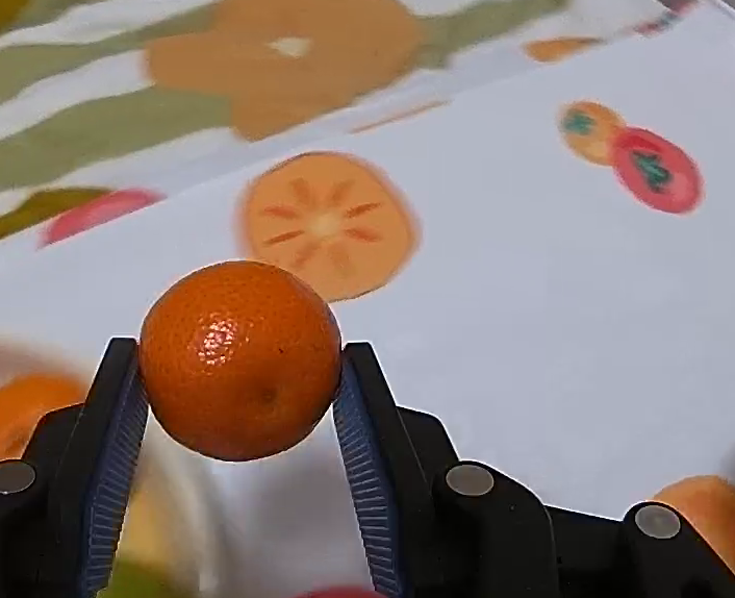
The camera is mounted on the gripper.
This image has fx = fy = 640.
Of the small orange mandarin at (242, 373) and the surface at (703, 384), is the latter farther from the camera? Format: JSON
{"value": true}

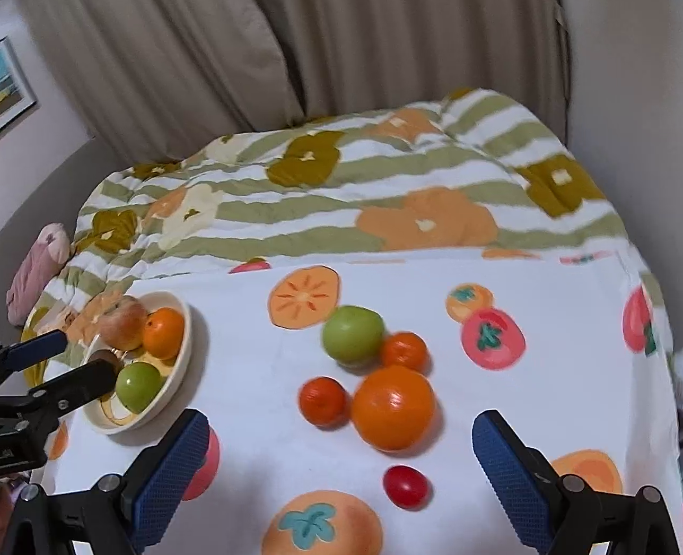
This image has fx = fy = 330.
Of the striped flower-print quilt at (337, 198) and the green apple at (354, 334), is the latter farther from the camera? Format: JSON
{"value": false}

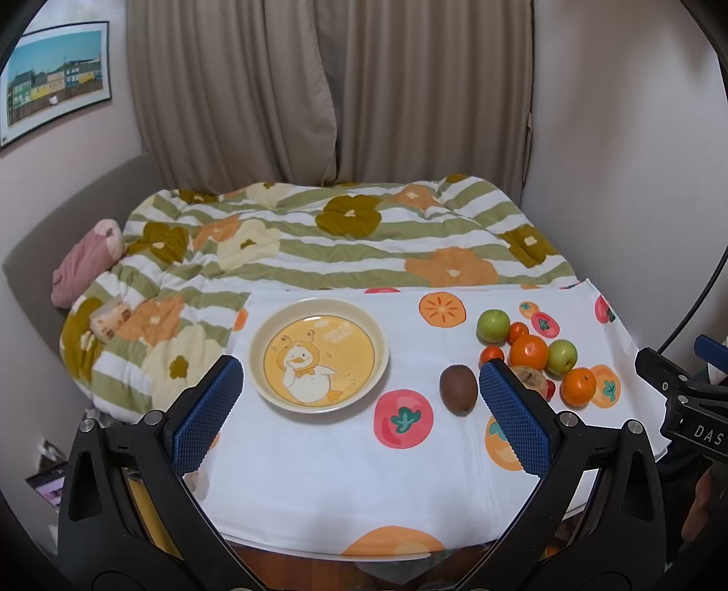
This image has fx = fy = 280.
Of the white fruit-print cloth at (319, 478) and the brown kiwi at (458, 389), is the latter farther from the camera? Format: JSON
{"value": true}

